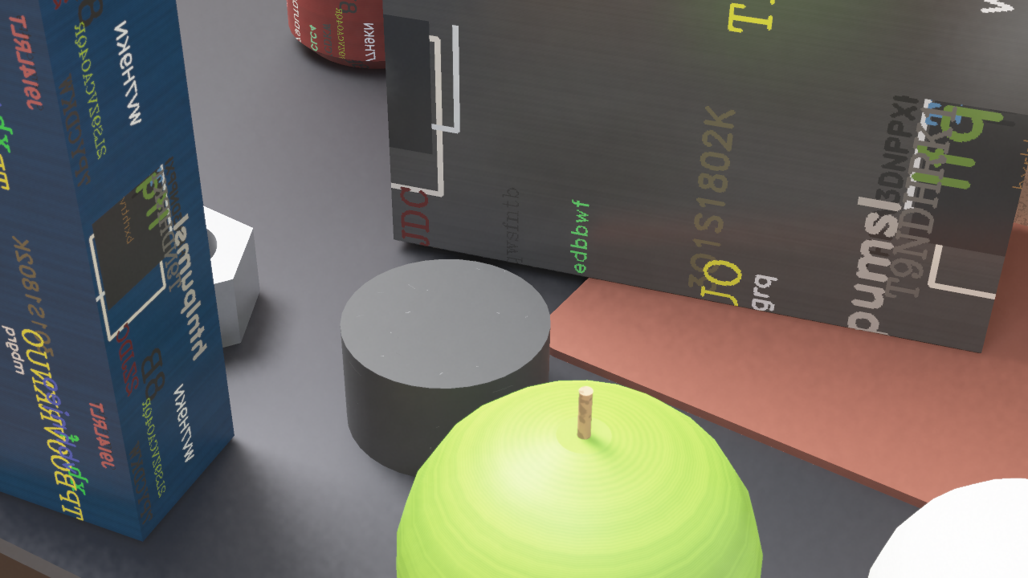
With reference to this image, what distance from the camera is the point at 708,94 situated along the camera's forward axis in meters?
0.366

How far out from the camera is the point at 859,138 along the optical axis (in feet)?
1.182

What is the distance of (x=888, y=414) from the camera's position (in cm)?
36.7

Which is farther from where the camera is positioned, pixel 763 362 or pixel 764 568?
pixel 763 362

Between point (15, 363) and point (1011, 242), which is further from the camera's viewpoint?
point (1011, 242)

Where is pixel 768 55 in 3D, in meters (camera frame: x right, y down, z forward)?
(0.059, -0.054, 0.355)

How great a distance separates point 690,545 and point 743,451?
10.1 centimetres

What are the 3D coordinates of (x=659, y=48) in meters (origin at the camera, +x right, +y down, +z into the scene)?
(0.034, -0.057, 0.363)

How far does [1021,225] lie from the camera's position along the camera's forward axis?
43.1 centimetres

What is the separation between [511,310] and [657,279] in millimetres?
59

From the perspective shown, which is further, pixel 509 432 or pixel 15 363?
pixel 15 363

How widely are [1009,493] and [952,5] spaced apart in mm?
117

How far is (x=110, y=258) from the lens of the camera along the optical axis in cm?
29.5

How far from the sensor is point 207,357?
34.0 centimetres

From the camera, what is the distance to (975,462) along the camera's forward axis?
353 mm

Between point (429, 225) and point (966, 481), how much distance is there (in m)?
0.154

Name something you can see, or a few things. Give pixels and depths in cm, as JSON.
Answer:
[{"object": "cylinder", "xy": [436, 353], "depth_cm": 34.4}]

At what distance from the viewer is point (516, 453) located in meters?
0.268
